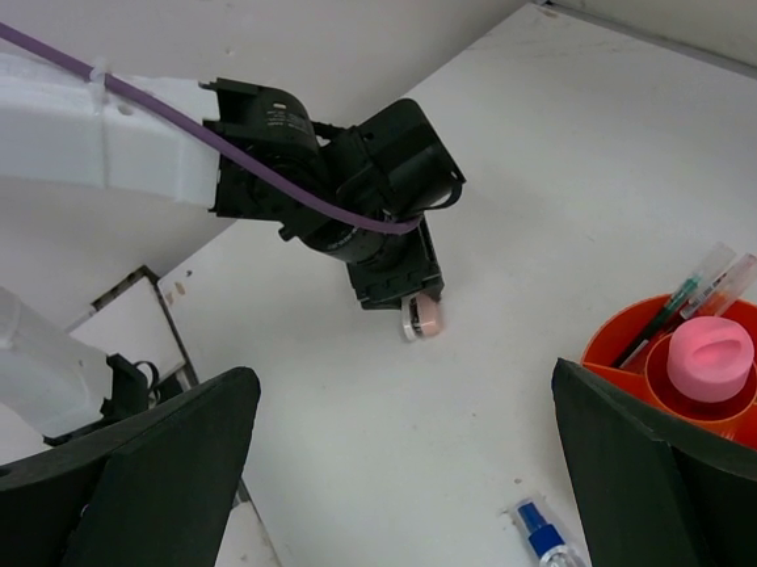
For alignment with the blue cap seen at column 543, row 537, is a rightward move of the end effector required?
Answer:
Yes.
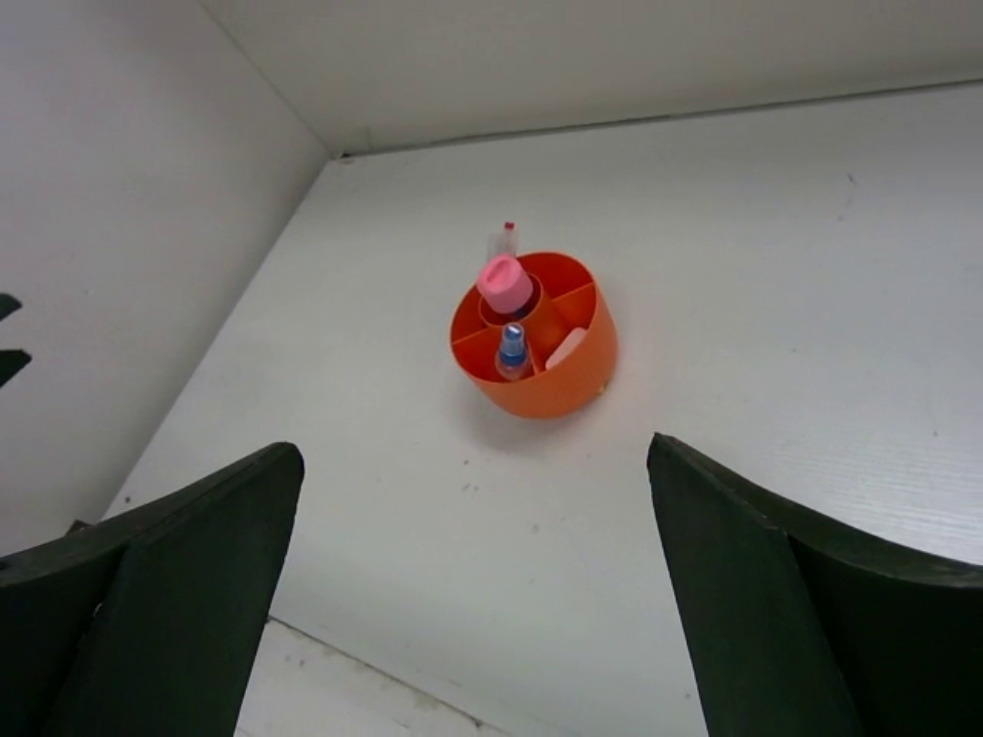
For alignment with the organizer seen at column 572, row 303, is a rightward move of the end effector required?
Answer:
Yes.
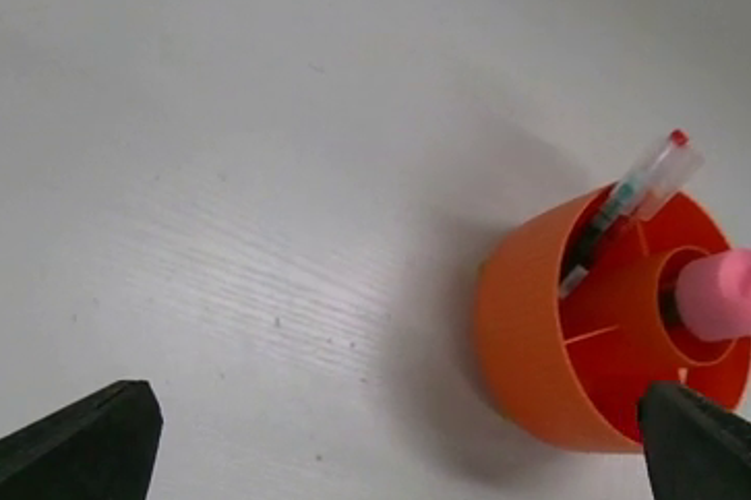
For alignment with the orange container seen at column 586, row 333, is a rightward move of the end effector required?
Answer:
Yes.
